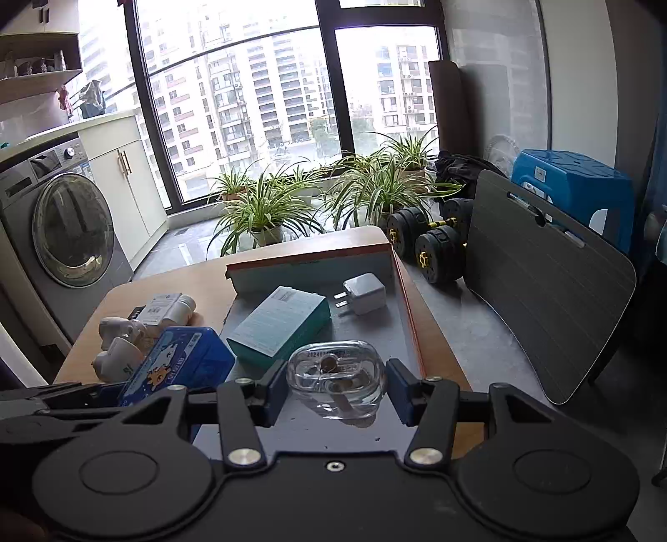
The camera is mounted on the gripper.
Facing the same way as the lens, would the grey board at <542, 288> be off to your right or left? Format: JSON
Answer:
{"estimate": "right"}
Which way should the wrist camera pan, left or right, to bring the grey board at <542, 288> to the middle of the image? Format: JSON
Answer:
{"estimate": "right"}
